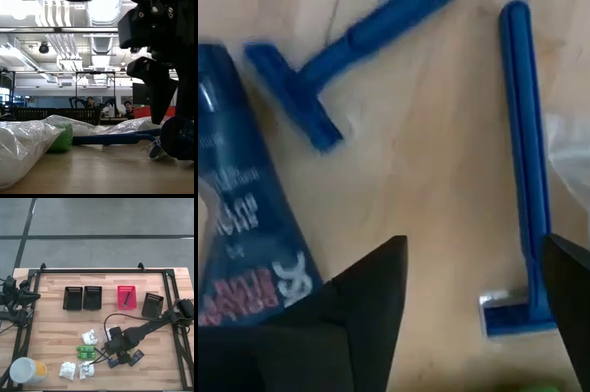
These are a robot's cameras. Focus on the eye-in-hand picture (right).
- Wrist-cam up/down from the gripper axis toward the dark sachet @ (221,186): Up.
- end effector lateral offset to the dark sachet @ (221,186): 2.9 in left.
